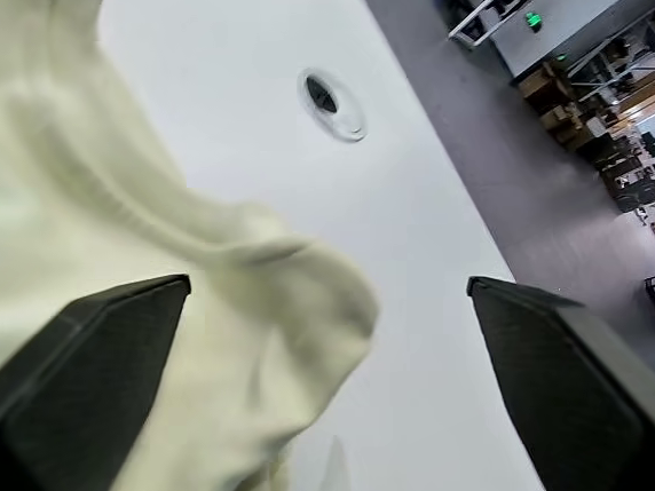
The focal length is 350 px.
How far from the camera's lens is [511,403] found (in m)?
0.082

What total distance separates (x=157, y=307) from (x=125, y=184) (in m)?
0.063

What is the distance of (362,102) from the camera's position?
0.974ft

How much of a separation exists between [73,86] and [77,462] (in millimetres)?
130

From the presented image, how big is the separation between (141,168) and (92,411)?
93mm

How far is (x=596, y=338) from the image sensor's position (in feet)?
0.191

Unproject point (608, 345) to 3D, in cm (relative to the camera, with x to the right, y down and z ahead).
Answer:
(4.7, 1.7, 5.7)

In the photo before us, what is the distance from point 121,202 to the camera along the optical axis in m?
0.124

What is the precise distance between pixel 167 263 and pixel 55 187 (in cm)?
4.2

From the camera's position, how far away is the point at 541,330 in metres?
0.066

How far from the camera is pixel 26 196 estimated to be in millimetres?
109

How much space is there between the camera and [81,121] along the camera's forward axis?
0.125 metres

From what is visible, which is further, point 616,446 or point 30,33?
point 30,33

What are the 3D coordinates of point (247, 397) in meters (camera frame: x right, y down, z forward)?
(-0.027, 0.051, 0.115)

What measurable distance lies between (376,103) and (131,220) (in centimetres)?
24.7

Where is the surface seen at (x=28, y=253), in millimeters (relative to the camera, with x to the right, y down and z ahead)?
(-84, 2, 99)

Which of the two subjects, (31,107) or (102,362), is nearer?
(102,362)

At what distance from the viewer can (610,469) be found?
0.052 metres

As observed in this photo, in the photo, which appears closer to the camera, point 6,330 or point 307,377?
point 6,330

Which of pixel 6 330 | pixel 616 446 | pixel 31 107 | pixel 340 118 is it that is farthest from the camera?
pixel 340 118

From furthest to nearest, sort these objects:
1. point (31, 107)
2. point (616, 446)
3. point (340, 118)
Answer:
point (340, 118) → point (31, 107) → point (616, 446)

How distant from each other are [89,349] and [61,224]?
6.5 centimetres

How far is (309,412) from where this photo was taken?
0.122 meters
